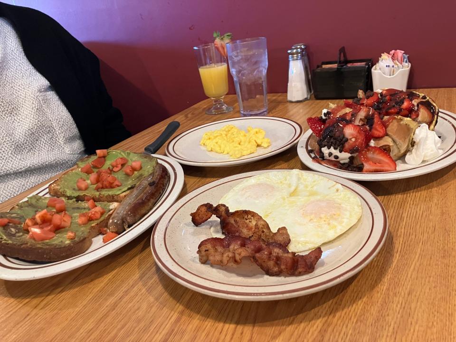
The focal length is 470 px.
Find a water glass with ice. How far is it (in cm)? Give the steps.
Position in the image: (249, 74)
Edges: (245, 39), (254, 115)
Size in the image = √((254 − 245)² + (115 − 39)²) = 77 px
Physical size ≈ 14.7 cm
Depth = focal length × physical size ÷ size in the image = 470 × 14.7 ÷ 77 = 89.7 cm
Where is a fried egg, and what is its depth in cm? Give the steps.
Position in the image: (298, 205)
Edges: (229, 191), (359, 218)
Size in the image = √((359 − 229)² + (218 − 191)²) = 133 px
Physical size ≈ 14.8 cm
Depth = focal length × physical size ÷ size in the image = 470 × 14.8 ÷ 133 = 52.3 cm
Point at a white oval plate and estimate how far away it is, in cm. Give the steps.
Position in the image: (247, 274)
Edges: (152, 251), (380, 247)
Size in the image = √((380 − 152)² + (251 − 247)²) = 228 px
Physical size ≈ 22.9 cm
Depth = focal length × physical size ÷ size in the image = 470 × 22.9 ÷ 228 = 47.2 cm
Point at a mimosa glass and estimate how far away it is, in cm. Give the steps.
Position in the image: (213, 76)
Edges: (205, 44), (221, 113)
Size in the image = √((221 − 205)² + (113 − 44)²) = 71 px
Physical size ≈ 15.1 cm
Depth = focal length × physical size ÷ size in the image = 470 × 15.1 ÷ 71 = 100.0 cm
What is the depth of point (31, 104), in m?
0.893
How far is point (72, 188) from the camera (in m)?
0.672
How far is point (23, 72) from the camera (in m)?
0.926
